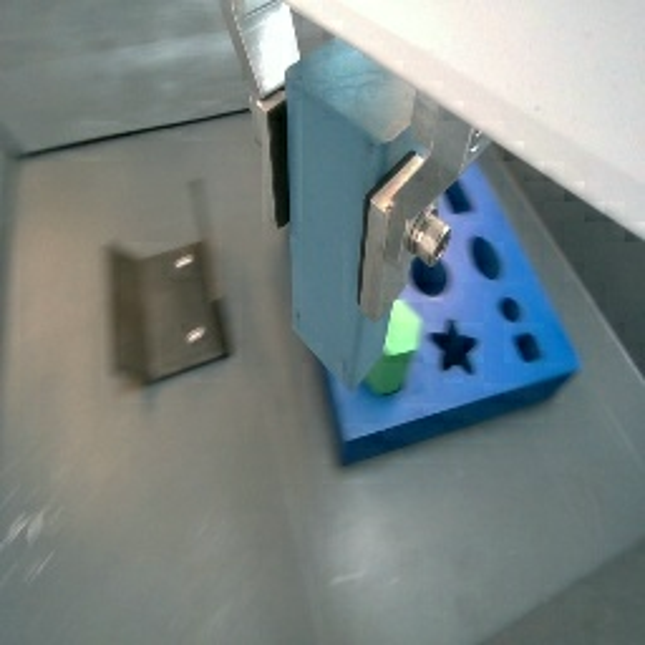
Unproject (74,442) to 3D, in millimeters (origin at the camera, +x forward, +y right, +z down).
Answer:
(358, -221, 83)

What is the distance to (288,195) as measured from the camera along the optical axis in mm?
147

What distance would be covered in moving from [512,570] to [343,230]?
310mm

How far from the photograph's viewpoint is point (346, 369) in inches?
6.96

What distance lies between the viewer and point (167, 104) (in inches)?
21.40

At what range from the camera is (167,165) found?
51.8 cm

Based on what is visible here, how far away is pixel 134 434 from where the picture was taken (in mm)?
364

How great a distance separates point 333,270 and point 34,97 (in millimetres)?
554

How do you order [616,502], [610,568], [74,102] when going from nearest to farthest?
1. [610,568]
2. [616,502]
3. [74,102]

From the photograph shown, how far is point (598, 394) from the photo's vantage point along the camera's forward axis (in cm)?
40.4

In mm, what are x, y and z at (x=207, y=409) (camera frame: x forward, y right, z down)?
(377, -103, 63)

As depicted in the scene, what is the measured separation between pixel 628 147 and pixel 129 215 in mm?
508

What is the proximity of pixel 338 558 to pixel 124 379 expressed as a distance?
0.241m

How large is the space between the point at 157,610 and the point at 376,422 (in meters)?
0.206

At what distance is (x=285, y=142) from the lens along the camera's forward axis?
0.134 metres

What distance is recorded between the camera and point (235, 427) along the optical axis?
0.371 m

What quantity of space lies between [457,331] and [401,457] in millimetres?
103

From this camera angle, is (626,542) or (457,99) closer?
(457,99)

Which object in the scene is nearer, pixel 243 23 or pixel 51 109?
pixel 243 23

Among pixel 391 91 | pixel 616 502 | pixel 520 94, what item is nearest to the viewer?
pixel 520 94

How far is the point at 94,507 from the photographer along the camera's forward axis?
13.19 inches

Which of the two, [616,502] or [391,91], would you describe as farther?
[616,502]

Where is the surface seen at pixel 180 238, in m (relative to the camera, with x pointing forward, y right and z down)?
(0.465, -0.160, -0.075)
